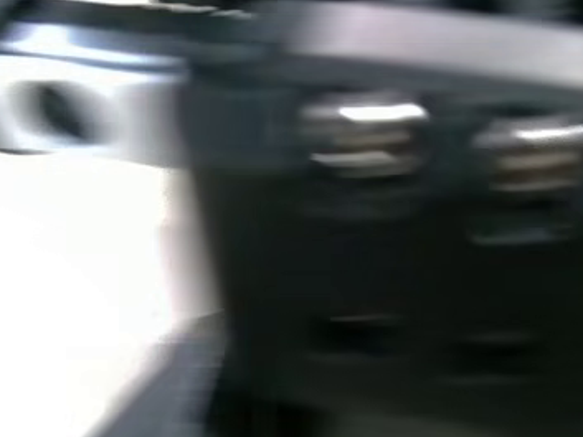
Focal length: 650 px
Question: How much distance separates the camera from the spot at pixel (408, 338)? A rough figure will do.
Answer: ~2 inches.

Question: dist the spot at pixel (157, 149) to the spot at pixel (408, 338)? A rough figure will do.
Answer: ~1 inch.

Question: Estimate the camera's range to the spot at pixel (326, 427). A rough figure will do.
Answer: ~3 inches.

Question: From where this photo was taken, how far away is the spot at pixel (453, 393)? A rough figure will do.
Answer: ~2 inches.

Question: Determine whether the spot at pixel (238, 404) is located at a distance greater than 6.5 inches from the camera.
Answer: Nope.

Question: Depth of the spot at pixel (141, 119) from the viewer? A rough figure will do.
Answer: ~2 inches.

